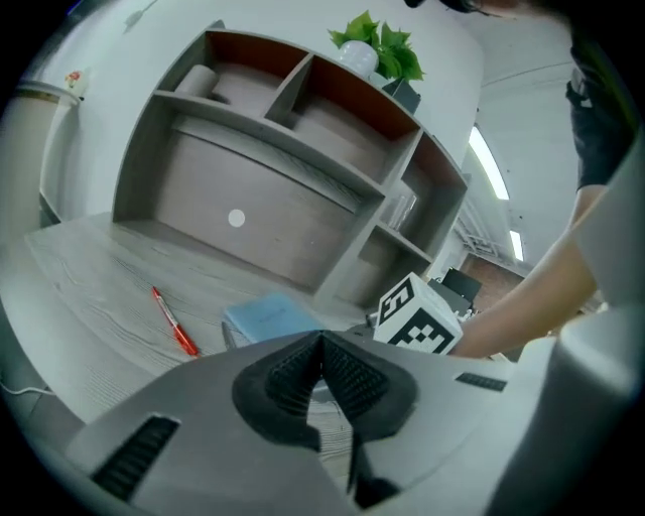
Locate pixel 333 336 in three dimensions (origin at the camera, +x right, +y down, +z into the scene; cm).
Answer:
(0.9, 5.5, 9.9)

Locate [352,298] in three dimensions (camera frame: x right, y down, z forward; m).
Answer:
(0.116, 0.156, 0.546)

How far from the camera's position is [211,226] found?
0.378m

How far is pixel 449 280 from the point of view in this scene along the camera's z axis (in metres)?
1.985

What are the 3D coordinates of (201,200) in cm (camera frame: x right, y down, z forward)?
(-33.5, -15.9, 34.6)

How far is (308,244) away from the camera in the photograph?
0.449 metres

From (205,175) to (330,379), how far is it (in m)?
0.505

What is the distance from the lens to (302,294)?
1.406 feet

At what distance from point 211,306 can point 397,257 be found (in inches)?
22.10

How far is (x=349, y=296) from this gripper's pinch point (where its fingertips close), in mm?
450

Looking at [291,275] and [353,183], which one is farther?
[291,275]

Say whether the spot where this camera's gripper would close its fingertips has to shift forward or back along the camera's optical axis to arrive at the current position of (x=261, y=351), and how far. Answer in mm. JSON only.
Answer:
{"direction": "back", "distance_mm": 36}

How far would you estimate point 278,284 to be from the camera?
0.413 metres

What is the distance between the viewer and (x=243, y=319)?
0.232 m

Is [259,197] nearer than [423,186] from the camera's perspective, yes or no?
Yes

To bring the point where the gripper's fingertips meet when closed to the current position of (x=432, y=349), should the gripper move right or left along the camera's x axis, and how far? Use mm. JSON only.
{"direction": "right", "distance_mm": 91}

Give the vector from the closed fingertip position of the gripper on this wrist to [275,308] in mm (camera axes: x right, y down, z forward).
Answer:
(-102, 55, 189)

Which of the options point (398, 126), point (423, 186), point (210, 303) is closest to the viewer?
point (210, 303)

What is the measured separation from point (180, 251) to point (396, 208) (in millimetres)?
599

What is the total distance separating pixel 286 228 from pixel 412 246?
34.6 cm

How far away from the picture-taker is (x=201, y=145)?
0.292 metres

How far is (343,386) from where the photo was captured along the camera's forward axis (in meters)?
0.077

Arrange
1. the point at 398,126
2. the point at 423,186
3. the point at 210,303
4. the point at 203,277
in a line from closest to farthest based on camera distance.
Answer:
the point at 210,303
the point at 203,277
the point at 398,126
the point at 423,186

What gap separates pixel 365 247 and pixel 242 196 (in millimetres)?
399

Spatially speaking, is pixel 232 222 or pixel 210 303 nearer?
pixel 210 303

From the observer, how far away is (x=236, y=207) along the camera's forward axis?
0.376 metres

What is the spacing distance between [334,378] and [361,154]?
493mm
